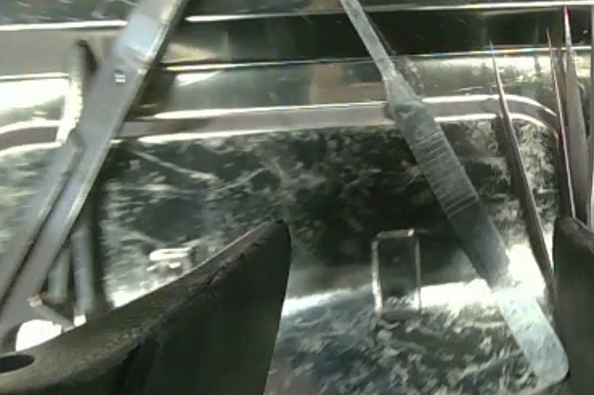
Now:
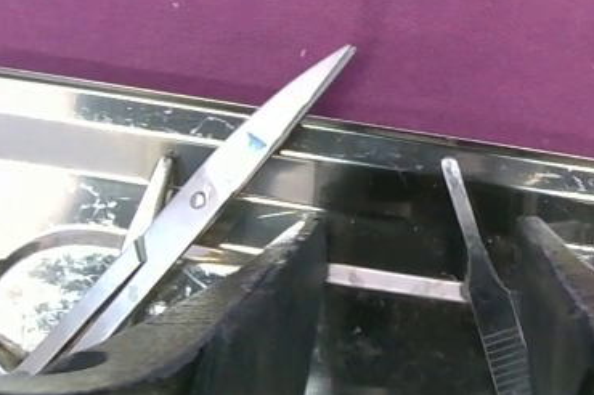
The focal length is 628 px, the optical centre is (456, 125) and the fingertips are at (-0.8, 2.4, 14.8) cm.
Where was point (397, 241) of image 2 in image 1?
[316, 78]
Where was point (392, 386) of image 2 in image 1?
[341, 205]
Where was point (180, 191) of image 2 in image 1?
[98, 76]
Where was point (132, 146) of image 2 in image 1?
[39, 41]
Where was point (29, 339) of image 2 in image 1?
out of view
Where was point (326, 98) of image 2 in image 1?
out of view
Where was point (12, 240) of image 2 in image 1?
out of view
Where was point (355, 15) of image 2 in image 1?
out of view
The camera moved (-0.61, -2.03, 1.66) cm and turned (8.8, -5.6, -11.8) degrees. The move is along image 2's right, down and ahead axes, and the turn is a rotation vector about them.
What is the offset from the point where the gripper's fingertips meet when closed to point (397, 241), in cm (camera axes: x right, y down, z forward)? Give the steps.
Match in image 1: (316, 78)
Lens distortion: small
Corrected for the turn = (316, 78) rotated by (-8.8, 5.6, 11.8) degrees = (382, 153)
Disparity in y = 153 - 241 = -88 px
Pixels from centre = 153 - 125 = 28 px
Depth = (focal length * move down - pixels from centre * move ahead) / disparity = (628 * (-2.03) - 28 * 1.66) / (-88) = (-1274.84 - 46.48) / (-88) = -1321.32 / (-88) = 15.0 cm
Right of the camera = (x - centre x) * depth / focal length = (397 - 456) * 15.0 / 628 = -1.4 cm
Down from the camera = (y - centre y) * depth / focal length = (241 - 125) * 15.0 / 628 = 2.8 cm
From the fingertips = (right, down, depth) - fingertips = (-1.4, 2.8, 15.0) - (-0.8, 2.4, 14.8) = (-0.6, 0.4, 0.2) cm
Is that point where the fingertips would close? yes
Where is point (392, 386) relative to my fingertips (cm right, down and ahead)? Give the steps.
Match in image 1: (341, 205)
Lens distortion: small
Corrected for the turn = (341, 205) rotated by (-8.8, 5.6, 11.8) degrees = (377, 284)
Disparity in y = 284 - 386 = -102 px
Pixels from centre = 284 - 125 = 159 px
Depth = (focal length * move down - pixels from centre * move ahead) / disparity = (628 * (-2.03) - 159 * 1.66) / (-102) = (-1274.84 - 263.94) / (-102) = -1538.78 / (-102) = 15.1 cm
Right of the camera = (x - centre x) * depth / focal length = (392 - 456) * 15.1 / 628 = -1.5 cm
Down from the camera = (y - centre y) * depth / focal length = (386 - 125) * 15.1 / 628 = 6.3 cm
From the fingertips = (right, down, depth) - fingertips = (-1.5, 6.3, 15.1) - (-0.8, 2.4, 14.8) = (-0.7, 3.9, 0.3) cm
Is that point where the fingertips would close? no
